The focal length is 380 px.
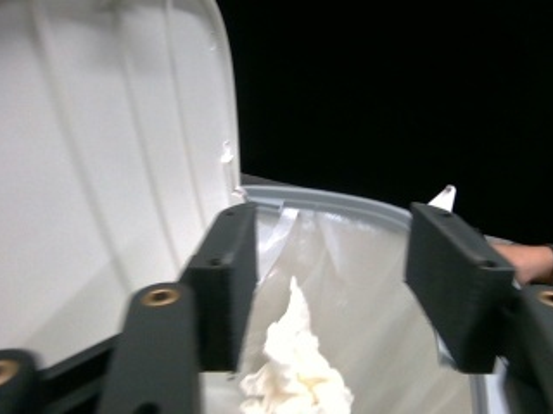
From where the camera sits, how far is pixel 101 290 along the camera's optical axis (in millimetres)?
124

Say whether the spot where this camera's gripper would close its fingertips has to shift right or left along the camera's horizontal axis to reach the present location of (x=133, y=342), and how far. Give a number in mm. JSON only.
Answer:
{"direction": "left", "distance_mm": 39}

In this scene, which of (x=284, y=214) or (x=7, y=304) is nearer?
(x=7, y=304)

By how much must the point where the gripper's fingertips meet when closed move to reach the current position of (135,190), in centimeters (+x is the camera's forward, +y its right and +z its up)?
(2.7, -6.8, 1.4)

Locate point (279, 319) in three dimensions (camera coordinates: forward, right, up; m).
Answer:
(0.263, 0.002, -0.079)

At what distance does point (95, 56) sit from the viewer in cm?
11.2

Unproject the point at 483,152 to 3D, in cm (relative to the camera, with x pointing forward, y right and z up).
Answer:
(89.7, 51.3, 13.5)

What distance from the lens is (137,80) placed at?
134mm

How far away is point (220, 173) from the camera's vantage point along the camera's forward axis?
21.8 cm

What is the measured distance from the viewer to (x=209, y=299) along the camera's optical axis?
76mm

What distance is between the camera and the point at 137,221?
0.14m

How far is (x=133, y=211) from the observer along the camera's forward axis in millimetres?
139

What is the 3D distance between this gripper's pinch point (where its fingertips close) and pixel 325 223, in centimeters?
13.5

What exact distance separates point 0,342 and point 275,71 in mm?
1005

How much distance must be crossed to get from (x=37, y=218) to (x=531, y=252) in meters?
0.50

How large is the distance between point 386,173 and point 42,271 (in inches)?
39.07

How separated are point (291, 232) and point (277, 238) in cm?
1.0

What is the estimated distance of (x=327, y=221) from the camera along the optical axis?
246 millimetres

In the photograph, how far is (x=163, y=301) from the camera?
6.9 centimetres

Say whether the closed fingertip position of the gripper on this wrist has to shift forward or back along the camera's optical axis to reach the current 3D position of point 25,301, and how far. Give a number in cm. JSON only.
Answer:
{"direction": "back", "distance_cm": 1.8}

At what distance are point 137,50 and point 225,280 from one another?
9.6 centimetres

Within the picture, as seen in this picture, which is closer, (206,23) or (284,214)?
(206,23)

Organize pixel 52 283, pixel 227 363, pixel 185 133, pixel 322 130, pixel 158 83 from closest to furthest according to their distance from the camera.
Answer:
pixel 227 363, pixel 52 283, pixel 158 83, pixel 185 133, pixel 322 130

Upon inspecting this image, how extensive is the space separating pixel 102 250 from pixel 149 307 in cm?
6.7

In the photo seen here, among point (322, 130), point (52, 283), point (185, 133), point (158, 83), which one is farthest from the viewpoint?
point (322, 130)

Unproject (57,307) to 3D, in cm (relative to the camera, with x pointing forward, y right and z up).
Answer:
(10.6, -5.9, -2.8)

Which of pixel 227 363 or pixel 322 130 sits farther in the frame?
pixel 322 130
